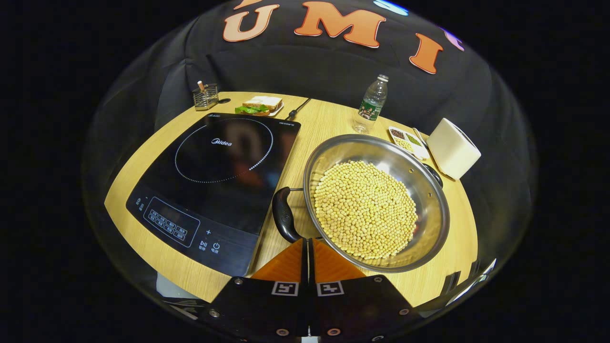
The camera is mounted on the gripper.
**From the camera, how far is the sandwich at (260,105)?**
0.392 metres

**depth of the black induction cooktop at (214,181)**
0.193 metres

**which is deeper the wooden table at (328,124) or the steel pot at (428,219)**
the wooden table

